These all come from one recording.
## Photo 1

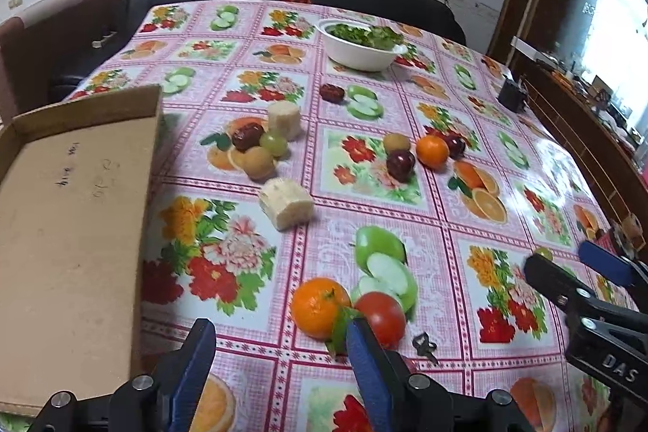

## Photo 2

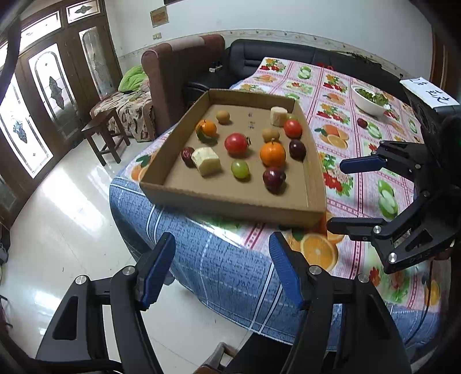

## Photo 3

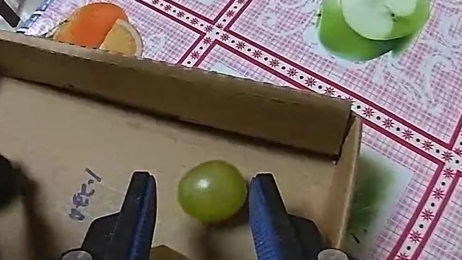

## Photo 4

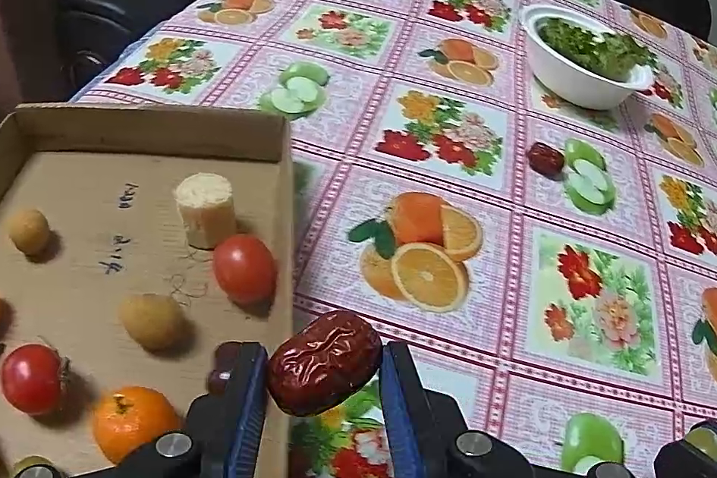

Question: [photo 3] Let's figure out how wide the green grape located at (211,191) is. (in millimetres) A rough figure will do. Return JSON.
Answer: {"estimate_mm": 23}

